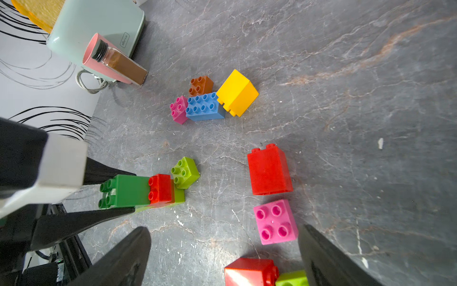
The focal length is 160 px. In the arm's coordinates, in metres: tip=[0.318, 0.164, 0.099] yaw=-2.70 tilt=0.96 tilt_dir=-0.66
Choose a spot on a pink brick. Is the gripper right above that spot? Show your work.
Pink brick: pixel (274, 221)
Spot straight below the gripper: (265, 223)
Error right in the picture ≈ 0.008 m
Error up in the picture ≈ 0.002 m
Picture right, in the arm's axes = (cos(yaw), sin(yaw)) = (cos(-2.70), sin(-2.70)) = (-0.904, -0.427)
Picture up, in the arm's axes = (-sin(yaw), cos(yaw)) = (0.427, -0.904)
Move = error right × picture right + error up × picture up = 0.008 × (-0.904, -0.427) + 0.002 × (0.427, -0.904) = (-0.006, -0.005) m
New position = tip + move = (0.318, 0.164) + (-0.006, -0.005) = (0.312, 0.159) m
Length of the move = √((-0.006)² + (-0.005)²) = 0.008 m
Lined up (within 0.02 m)? 0.008 < 0.02, so yes
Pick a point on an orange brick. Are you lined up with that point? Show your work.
Orange brick: pixel (201, 85)
Spot straight below the gripper: (265, 223)
Error right in the picture ≈ -0.089 m
Error up in the picture ≈ 0.181 m
Picture right, in the arm's axes = (cos(yaw), sin(yaw)) = (cos(-2.70), sin(-2.70)) = (-0.904, -0.427)
Picture up, in the arm's axes = (-sin(yaw), cos(yaw)) = (0.427, -0.904)
Move = error right × picture right + error up × picture up = -0.089 × (-0.904, -0.427) + 0.181 × (0.427, -0.904) = (0.158, -0.126) m
New position = tip + move = (0.318, 0.164) + (0.158, -0.126) = (0.476, 0.038) m
Length of the move = √(0.158² + (-0.126)²) = 0.202 m
Lined up (within 0.02 m)? 0.202 ≥ 0.02, so no
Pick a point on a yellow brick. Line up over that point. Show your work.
Yellow brick: pixel (238, 93)
Spot straight below the gripper: (265, 223)
Error right in the picture ≈ -0.018 m
Error up in the picture ≈ 0.133 m
Picture right, in the arm's axes = (cos(yaw), sin(yaw)) = (cos(-2.70), sin(-2.70)) = (-0.904, -0.427)
Picture up, in the arm's axes = (-sin(yaw), cos(yaw)) = (0.427, -0.904)
Move = error right × picture right + error up × picture up = -0.018 × (-0.904, -0.427) + 0.133 × (0.427, -0.904) = (0.073, -0.113) m
New position = tip + move = (0.318, 0.164) + (0.073, -0.113) = (0.391, 0.051) m
Length of the move = √(0.073² + (-0.113)²) = 0.135 m
Lined up before moving (within 0.02 m)? 0.135 ≥ 0.02, so no
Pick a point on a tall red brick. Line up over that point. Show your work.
Tall red brick: pixel (269, 171)
Spot straight below the gripper: (265, 223)
Error right in the picture ≈ 0.012 m
Error up in the picture ≈ 0.043 m
Picture right, in the arm's axes = (cos(yaw), sin(yaw)) = (cos(-2.70), sin(-2.70)) = (-0.904, -0.427)
Picture up, in the arm's axes = (-sin(yaw), cos(yaw)) = (0.427, -0.904)
Move = error right × picture right + error up × picture up = 0.012 × (-0.904, -0.427) + 0.043 × (0.427, -0.904) = (0.008, -0.044) m
New position = tip + move = (0.318, 0.164) + (0.008, -0.044) = (0.326, 0.120) m
Length of the move = √(0.008² + (-0.044)²) = 0.045 m
Lined up before moving (within 0.02 m)? 0.045 ≥ 0.02, so no
